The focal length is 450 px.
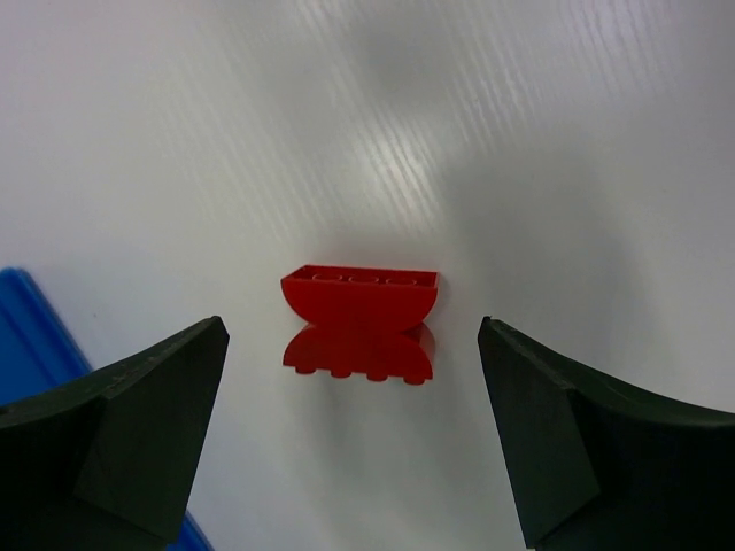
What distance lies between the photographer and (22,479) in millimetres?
64

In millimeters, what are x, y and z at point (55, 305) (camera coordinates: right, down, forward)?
(-172, 16, 243)

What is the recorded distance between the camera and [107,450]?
3.31 inches

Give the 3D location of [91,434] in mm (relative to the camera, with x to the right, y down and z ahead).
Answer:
(-50, 28, 79)

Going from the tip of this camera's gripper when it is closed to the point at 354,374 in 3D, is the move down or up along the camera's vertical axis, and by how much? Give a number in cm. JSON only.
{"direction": "down", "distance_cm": 3.0}

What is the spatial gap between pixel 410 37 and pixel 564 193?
0.09 m

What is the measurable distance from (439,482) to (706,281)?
15.0 centimetres

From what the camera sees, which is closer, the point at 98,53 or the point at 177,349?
the point at 177,349

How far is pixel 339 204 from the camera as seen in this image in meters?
0.20

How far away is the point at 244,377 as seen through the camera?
0.23 m

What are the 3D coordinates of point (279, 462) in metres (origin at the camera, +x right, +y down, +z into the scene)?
(-0.049, 0.098, 0.237)

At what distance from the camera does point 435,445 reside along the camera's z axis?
21.9 centimetres

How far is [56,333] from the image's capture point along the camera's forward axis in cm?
24.1

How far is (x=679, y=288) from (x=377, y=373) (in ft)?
0.43

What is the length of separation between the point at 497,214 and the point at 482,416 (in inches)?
3.73

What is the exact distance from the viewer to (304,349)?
0.617 feet

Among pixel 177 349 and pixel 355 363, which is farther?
pixel 355 363

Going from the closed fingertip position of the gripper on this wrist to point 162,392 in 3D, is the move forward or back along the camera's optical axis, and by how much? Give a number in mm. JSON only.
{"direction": "back", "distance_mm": 43}

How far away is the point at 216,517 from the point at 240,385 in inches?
3.33

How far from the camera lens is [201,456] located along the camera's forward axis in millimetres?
245

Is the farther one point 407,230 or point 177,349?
point 407,230

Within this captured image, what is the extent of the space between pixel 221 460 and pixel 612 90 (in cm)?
25.7

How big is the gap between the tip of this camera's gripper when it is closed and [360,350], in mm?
37

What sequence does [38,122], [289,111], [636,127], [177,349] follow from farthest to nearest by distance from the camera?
[38,122]
[289,111]
[636,127]
[177,349]

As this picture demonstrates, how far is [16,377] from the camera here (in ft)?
0.70

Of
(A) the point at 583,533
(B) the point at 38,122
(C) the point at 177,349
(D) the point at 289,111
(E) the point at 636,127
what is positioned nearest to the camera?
(A) the point at 583,533

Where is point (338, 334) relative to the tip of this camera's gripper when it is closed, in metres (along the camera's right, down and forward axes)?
(-0.007, 0.005, 0.035)
